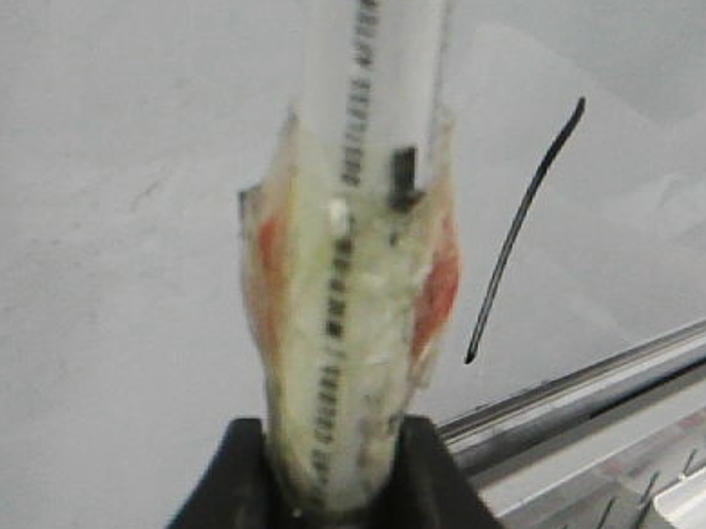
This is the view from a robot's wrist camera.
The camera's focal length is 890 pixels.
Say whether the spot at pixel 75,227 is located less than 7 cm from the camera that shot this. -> No.
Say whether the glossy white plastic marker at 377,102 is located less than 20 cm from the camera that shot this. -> Yes.
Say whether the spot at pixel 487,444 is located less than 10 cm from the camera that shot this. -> No.
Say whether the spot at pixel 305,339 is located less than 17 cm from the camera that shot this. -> Yes.
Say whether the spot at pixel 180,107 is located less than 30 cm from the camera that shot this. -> Yes.
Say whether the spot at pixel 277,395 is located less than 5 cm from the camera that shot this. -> No.
